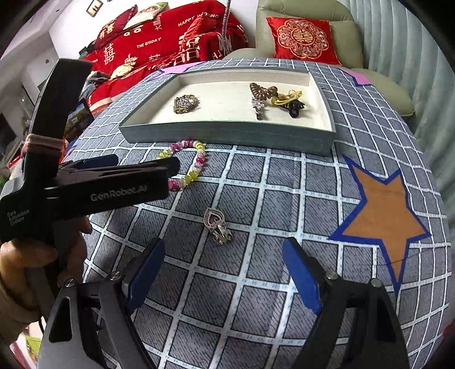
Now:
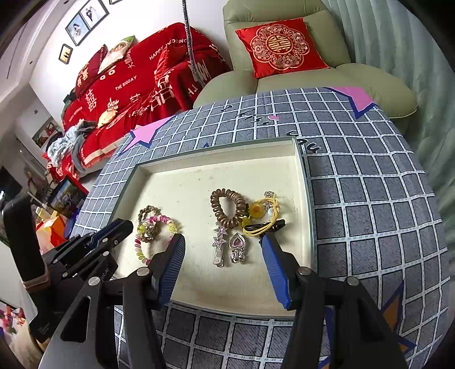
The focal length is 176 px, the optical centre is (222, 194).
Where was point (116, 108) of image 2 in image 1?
[132, 64]
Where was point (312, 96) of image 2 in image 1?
[325, 69]
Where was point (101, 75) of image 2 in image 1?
[125, 32]
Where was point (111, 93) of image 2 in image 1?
[131, 50]
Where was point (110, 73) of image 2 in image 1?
[135, 31]
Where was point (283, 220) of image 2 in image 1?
[303, 104]
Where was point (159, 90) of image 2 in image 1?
[187, 49]
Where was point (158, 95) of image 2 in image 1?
[184, 53]
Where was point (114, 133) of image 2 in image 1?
[128, 84]
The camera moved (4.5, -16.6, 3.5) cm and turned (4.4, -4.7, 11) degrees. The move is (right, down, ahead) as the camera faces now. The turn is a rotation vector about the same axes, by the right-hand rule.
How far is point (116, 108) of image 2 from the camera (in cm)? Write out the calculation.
In image 1: (132, 64)
Lens distortion: too large to triangulate
Depth by eye ≈ 141.8 cm
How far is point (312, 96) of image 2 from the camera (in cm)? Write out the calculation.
In image 1: (325, 69)
Lens distortion: too large to triangulate
Depth by eye ≈ 31.5 cm
